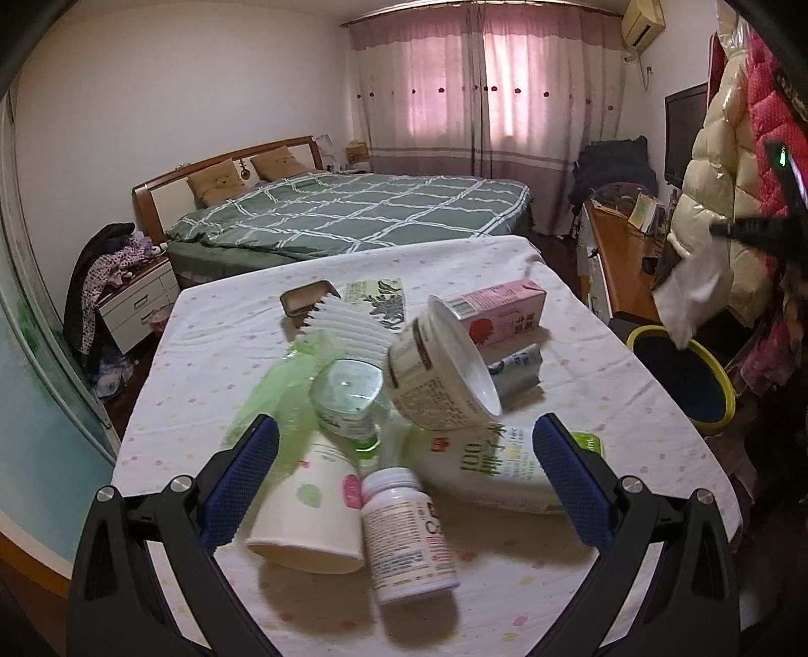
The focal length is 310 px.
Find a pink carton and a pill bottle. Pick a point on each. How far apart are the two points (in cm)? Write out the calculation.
Pink carton: pixel (498, 313), depth ≈ 31.3 cm
Pill bottle: pixel (408, 555), depth ≈ 13.3 cm
Offset in the image plane ≈ 16.8 cm
Depth offset = 31.3 - 13.3 = 18.0 cm
Distance = sqrt(offset in the image plane^2 + depth offset^2) = sqrt(16.8^2 + 18.0^2) = 24.6 cm
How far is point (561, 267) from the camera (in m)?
2.215
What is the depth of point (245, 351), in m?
0.347
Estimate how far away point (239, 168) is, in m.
2.067
